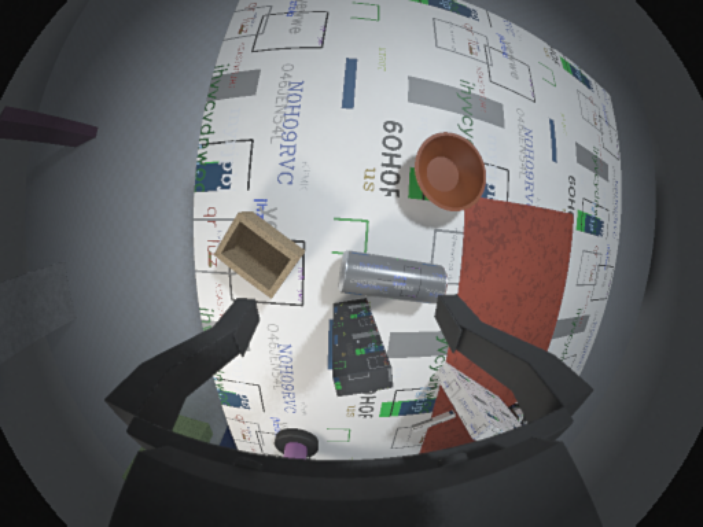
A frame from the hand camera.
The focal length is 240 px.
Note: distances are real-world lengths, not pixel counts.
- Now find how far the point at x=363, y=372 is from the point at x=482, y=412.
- 21.5 cm
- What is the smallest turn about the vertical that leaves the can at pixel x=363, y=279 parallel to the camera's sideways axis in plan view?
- 9 deg
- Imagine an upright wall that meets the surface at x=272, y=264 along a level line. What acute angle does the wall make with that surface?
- 89 deg
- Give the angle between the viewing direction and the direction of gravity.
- 12 deg
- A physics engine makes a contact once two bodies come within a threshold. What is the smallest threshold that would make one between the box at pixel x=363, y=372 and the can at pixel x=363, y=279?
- 1.2 cm
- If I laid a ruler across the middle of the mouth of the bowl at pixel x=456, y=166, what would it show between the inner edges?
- 9.5 cm
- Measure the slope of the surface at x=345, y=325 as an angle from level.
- 90 deg
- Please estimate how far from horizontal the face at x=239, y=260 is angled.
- 86 deg
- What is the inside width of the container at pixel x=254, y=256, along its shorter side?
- 4.6 cm
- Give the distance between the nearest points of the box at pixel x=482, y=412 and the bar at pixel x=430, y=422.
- 4.7 cm
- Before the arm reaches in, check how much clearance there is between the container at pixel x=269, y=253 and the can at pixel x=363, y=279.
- 4.8 cm
